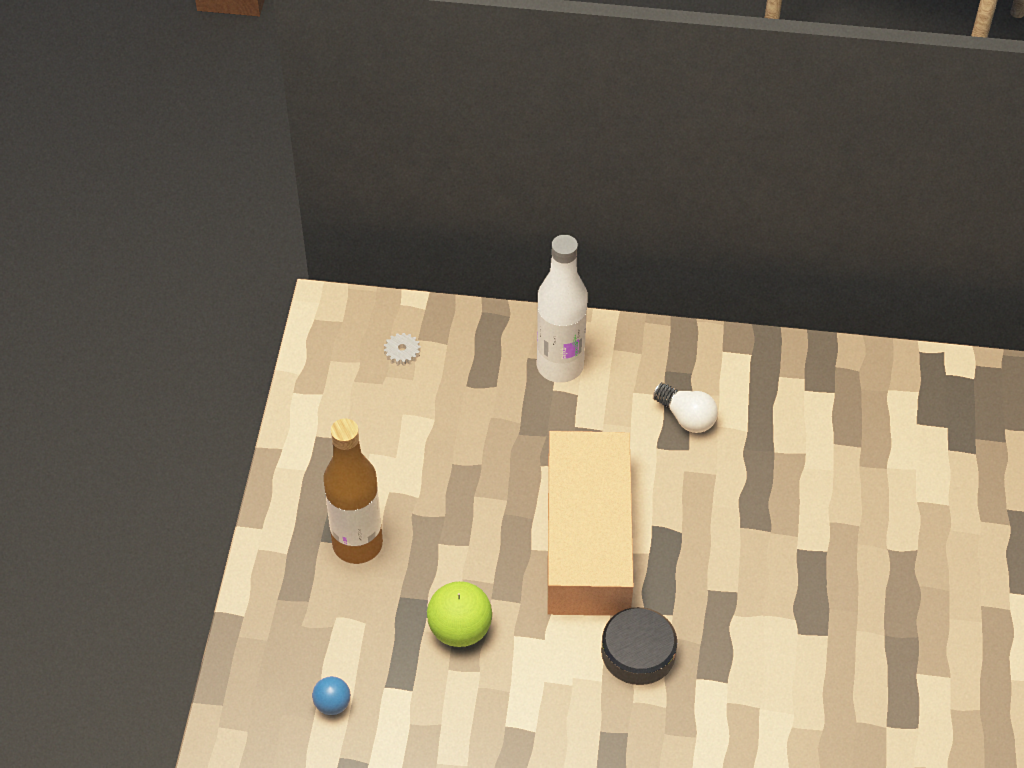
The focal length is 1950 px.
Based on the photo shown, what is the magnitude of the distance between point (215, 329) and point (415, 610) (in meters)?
1.228

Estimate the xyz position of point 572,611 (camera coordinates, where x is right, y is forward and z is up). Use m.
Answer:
(0.070, 2.244, -0.262)

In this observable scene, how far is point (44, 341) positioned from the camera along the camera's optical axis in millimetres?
3343

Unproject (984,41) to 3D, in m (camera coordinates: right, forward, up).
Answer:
(0.536, 2.210, 0.388)

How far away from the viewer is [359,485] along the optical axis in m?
2.174

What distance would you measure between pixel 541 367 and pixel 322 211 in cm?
37.5

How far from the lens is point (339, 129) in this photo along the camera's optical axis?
244.1 centimetres

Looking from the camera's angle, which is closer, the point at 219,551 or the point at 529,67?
the point at 529,67

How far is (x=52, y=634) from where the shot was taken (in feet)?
9.852

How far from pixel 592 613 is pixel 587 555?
2.92 inches

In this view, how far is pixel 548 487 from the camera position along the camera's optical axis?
2332mm

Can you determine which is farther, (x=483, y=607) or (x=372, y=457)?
(x=372, y=457)

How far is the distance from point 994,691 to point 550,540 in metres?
0.528

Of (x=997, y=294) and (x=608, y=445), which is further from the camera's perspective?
(x=997, y=294)

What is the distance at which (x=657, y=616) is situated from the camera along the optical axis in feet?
7.252

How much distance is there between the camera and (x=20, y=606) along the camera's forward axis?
3032 millimetres

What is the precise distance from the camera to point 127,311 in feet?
11.099
